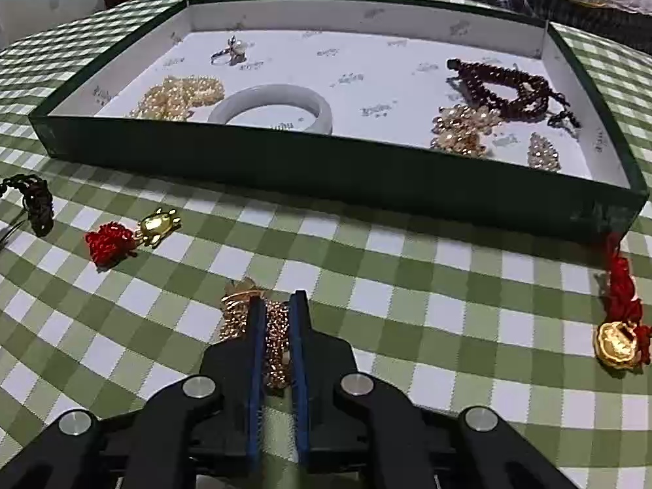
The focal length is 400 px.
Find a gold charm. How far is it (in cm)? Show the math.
Pixel: (155, 229)
Opposite edges: (138, 241), (176, 211)
Span in the image = √((176 - 138)² + (241 - 211)²) = 48 px
Real span ≈ 2.2 cm
Depth = focal length · real span / span in the image = 400 · 2.2 / 48 = 18.3 cm
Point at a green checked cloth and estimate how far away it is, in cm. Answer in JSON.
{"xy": [82, 340], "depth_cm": 14.0}
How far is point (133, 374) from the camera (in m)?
0.129
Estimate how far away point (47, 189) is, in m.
0.198
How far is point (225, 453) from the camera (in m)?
0.063
